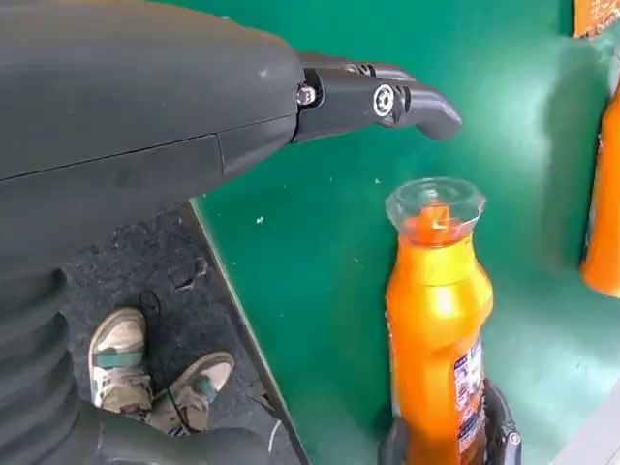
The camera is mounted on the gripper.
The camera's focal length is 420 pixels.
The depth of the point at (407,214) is 10.5 inches.
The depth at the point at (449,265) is 10.8 inches.
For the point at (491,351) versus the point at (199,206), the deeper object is the point at (491,351).
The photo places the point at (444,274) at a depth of 10.9 inches.
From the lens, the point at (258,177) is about 9.6 inches away.
